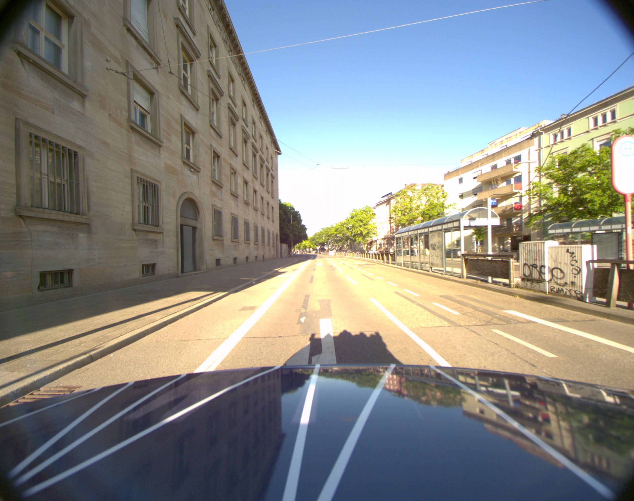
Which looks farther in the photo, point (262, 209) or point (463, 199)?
point (463, 199)

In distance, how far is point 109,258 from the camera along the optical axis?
790 centimetres

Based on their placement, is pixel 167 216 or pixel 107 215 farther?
pixel 167 216

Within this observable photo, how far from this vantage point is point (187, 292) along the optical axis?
340 inches

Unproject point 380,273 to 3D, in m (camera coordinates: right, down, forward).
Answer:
(3.98, 1.34, 14.29)

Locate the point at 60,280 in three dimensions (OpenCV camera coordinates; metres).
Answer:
(-7.69, 0.82, 6.64)

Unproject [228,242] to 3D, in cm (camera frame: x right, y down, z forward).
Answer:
(-732, -84, 1822)

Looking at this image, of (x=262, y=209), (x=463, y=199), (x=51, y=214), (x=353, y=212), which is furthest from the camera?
(x=353, y=212)

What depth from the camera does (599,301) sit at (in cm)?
497

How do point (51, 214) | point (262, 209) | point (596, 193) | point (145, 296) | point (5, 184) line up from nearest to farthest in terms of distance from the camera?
point (5, 184) < point (51, 214) < point (145, 296) < point (596, 193) < point (262, 209)

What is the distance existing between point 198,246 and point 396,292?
39.8ft

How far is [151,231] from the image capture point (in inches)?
383

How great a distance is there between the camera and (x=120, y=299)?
7295 mm

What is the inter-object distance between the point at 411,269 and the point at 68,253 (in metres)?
16.1

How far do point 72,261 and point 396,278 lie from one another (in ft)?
42.3

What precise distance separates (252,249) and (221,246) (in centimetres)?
779

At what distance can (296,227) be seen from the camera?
176 feet

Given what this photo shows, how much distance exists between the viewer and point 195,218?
1379 cm

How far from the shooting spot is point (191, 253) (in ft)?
43.7

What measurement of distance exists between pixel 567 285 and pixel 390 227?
195ft

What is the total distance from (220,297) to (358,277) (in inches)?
296

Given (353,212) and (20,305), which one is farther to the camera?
(353,212)

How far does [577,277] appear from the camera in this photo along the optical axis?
531cm
